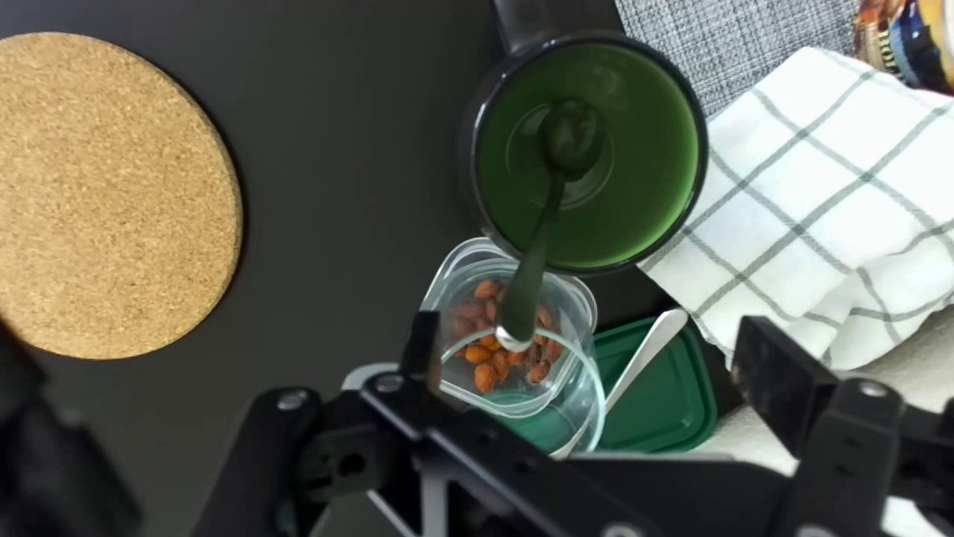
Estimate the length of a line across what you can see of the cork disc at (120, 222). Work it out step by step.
Physical size ≈ 18.0 cm
Endpoints: (120, 48), (120, 357)
Size in pixels = 357 − 48 = 309 px
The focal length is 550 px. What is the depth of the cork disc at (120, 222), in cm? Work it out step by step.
Distance from the camera = focal length × physical size ÷ size in pixels = 550 × 18.0 ÷ 309 = 32.0 cm
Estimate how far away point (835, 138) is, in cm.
26.7
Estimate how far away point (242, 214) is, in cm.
31.9
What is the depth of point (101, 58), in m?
0.293
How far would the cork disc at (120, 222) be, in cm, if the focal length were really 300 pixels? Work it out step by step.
Distance from the camera = focal length × physical size ÷ size in pixels = 300 × 18.0 ÷ 309 = 17.5 cm
